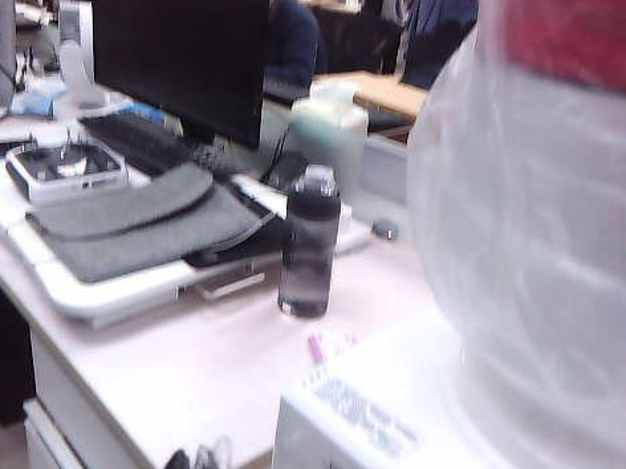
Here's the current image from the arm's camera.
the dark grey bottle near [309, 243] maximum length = 207 mm
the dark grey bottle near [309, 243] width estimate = 67 mm
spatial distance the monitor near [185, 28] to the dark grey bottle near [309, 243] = 503 mm
